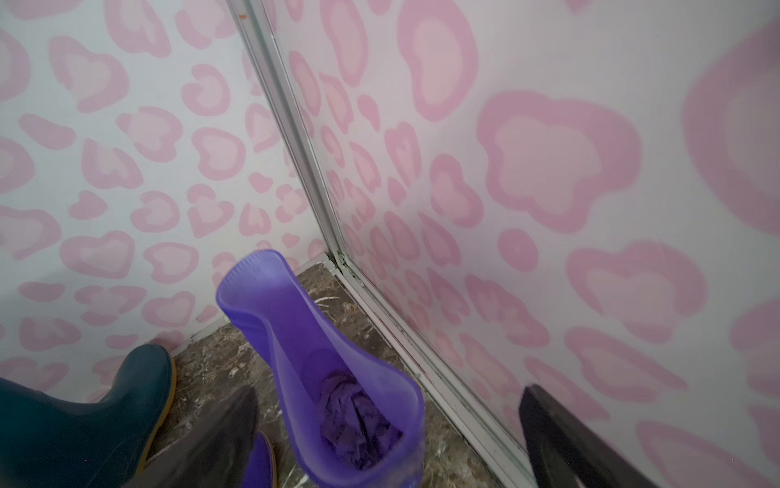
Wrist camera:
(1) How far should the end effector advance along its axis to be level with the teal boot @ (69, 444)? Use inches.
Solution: 4.1 inches.
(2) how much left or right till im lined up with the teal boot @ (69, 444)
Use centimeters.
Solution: Left: 33.6 centimeters.
